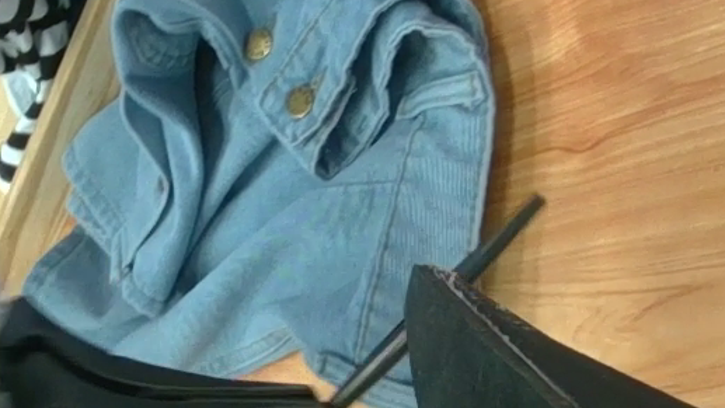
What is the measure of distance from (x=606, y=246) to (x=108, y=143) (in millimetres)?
365

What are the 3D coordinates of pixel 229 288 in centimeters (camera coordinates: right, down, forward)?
(-7.3, 4.5, 48.6)

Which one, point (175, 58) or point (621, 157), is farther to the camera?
point (175, 58)

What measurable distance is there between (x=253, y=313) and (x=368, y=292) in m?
0.113

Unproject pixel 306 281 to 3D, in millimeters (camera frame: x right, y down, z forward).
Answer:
(-30, 39, 462)

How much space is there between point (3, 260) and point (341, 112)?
0.378m

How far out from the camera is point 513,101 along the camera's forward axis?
409 millimetres

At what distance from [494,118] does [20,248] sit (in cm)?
45.9

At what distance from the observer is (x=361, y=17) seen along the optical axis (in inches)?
16.48

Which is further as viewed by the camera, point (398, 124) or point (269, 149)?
point (269, 149)

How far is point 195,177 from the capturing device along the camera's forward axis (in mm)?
511

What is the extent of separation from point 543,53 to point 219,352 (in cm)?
25.2

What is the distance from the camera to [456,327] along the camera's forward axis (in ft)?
0.394

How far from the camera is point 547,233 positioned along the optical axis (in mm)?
393

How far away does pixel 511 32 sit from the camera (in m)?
0.411

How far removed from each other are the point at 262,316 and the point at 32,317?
21.5 cm

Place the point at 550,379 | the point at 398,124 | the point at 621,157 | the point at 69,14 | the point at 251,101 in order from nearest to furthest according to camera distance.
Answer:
the point at 550,379
the point at 621,157
the point at 398,124
the point at 251,101
the point at 69,14

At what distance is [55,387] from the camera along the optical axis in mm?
243

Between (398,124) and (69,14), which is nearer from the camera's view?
(398,124)

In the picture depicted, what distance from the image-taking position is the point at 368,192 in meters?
0.425

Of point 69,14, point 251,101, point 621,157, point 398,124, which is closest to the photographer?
point 621,157

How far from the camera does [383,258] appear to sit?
1.325ft

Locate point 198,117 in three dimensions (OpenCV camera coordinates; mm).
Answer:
(-104, -55, 559)
